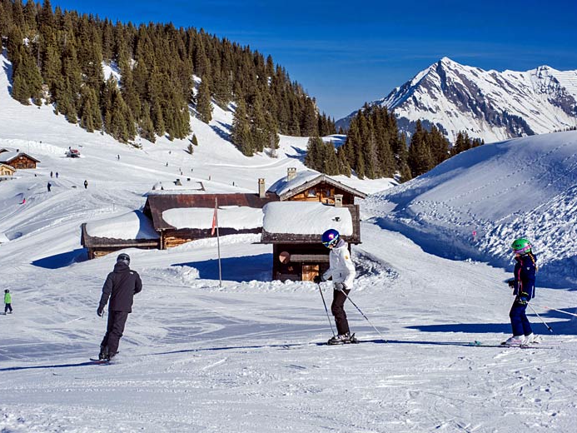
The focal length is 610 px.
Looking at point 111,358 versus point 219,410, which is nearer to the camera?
point 219,410

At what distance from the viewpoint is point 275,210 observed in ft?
95.0

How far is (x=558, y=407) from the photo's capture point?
5569 millimetres

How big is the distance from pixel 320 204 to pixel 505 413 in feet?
79.7

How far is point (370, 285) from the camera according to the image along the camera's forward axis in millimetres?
25582

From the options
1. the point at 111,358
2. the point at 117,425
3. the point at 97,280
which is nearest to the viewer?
the point at 117,425

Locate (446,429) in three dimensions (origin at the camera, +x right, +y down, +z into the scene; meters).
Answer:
(1.32, 1.78, 5.09)

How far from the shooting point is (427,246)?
3953 centimetres

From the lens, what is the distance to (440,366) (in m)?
7.54

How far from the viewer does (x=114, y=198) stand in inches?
2291

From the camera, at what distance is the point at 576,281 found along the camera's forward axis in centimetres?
2680

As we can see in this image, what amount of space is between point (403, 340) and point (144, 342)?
7518 mm

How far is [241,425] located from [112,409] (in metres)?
1.42

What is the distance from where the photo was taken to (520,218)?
36779 millimetres

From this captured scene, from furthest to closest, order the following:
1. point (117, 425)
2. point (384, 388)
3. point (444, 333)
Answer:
point (444, 333) → point (384, 388) → point (117, 425)

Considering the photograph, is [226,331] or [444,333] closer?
[444,333]

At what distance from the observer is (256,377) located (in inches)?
290

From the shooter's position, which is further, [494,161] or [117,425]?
[494,161]

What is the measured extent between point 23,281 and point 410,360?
27.0 m

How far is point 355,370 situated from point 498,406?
2181 millimetres

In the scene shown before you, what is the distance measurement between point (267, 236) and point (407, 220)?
72.1 feet

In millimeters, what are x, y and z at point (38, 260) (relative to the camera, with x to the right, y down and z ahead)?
(-15562, 2725, 38512)

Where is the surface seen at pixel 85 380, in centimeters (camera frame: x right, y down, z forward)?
(-256, 208, 779)
